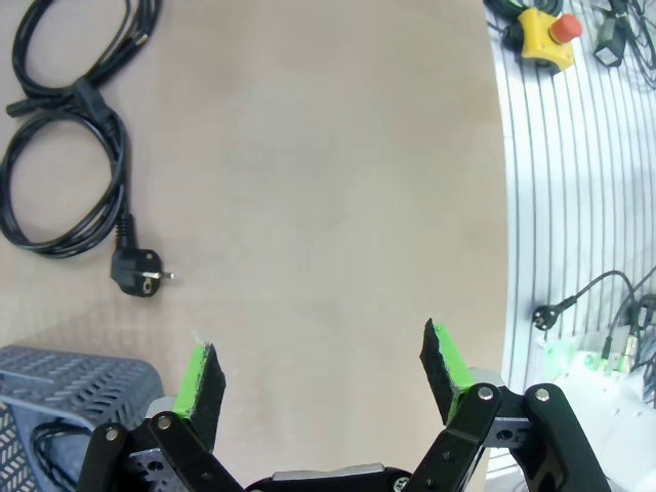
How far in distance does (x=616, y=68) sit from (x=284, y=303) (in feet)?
2.274

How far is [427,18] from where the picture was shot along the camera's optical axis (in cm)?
29.2

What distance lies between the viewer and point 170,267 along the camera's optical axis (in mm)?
284

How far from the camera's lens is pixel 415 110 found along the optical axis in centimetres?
29.5

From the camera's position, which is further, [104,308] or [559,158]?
[559,158]

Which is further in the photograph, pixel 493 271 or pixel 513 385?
pixel 513 385

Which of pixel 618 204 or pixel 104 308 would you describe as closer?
pixel 104 308

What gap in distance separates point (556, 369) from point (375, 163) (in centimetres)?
43.1

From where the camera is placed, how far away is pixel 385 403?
1.012 feet

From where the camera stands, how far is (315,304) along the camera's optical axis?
0.297 m

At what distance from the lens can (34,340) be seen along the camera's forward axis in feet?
0.898

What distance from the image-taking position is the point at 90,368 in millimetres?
245

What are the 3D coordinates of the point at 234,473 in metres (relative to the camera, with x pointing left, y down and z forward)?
(0.091, 0.210, 0.301)

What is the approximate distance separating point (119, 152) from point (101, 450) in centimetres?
25.2

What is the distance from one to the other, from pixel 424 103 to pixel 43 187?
35.3 cm

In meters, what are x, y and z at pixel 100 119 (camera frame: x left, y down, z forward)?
(0.186, -0.107, 0.249)

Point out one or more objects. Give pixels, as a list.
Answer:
- dark cord (44,444)

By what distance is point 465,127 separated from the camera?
301 millimetres
